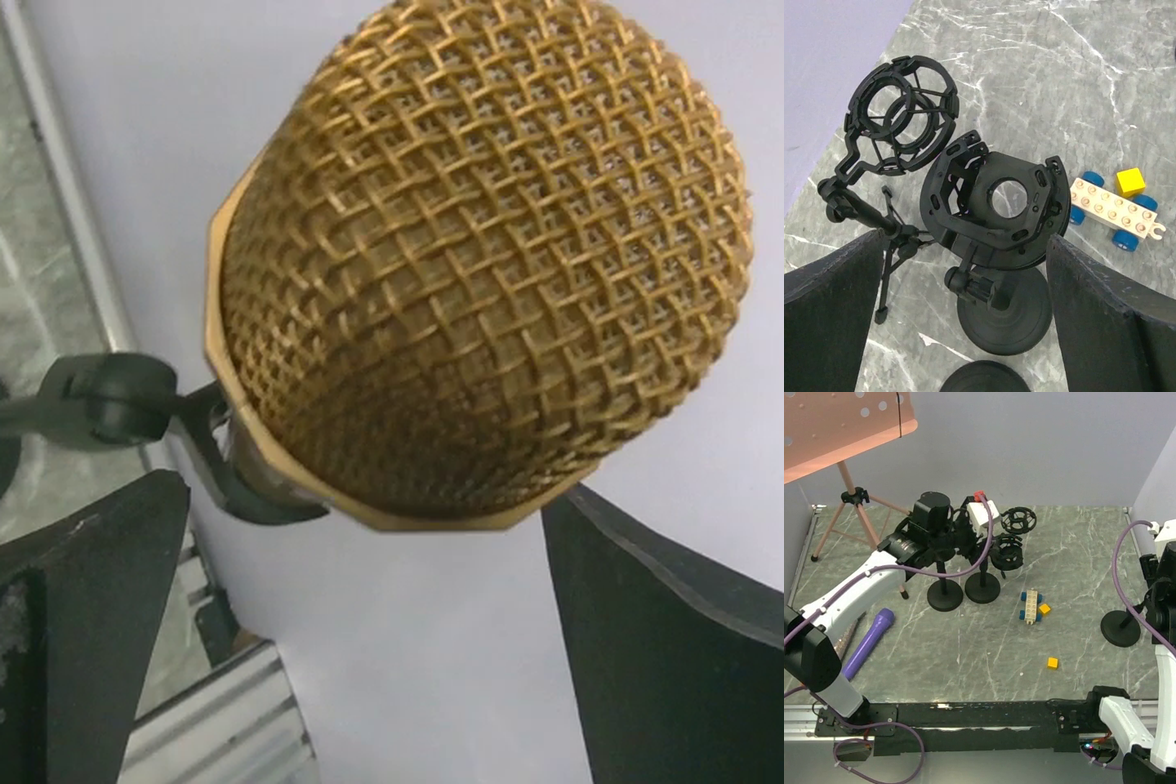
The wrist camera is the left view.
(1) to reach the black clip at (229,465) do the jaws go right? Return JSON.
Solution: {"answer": false}
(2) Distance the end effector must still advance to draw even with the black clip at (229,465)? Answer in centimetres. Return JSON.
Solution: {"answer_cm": 1.1}
